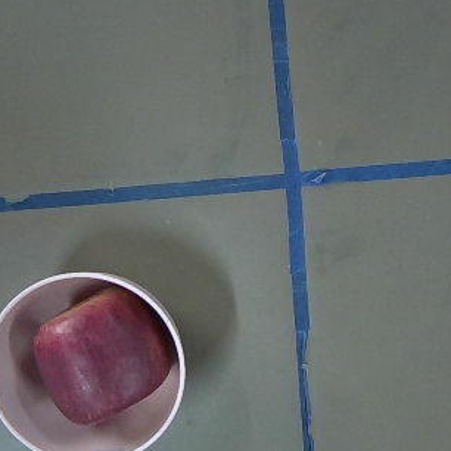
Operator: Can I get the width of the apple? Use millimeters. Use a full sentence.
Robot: Edge to edge, the apple spans 76 mm.
